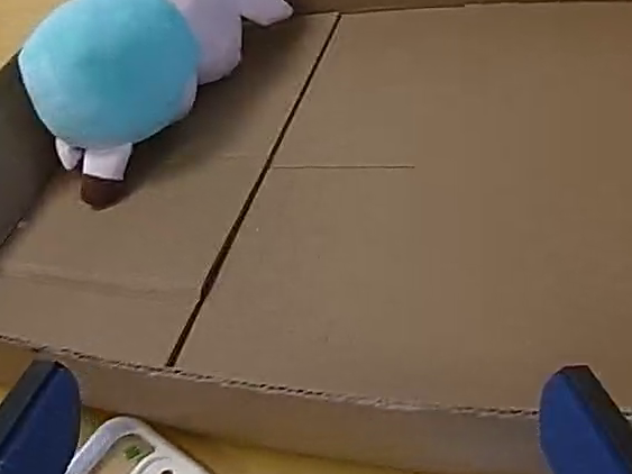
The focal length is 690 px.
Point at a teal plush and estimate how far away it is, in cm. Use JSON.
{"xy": [107, 66], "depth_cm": 38.2}
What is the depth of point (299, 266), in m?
0.34
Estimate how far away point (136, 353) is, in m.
0.33
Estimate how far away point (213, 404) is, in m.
0.23
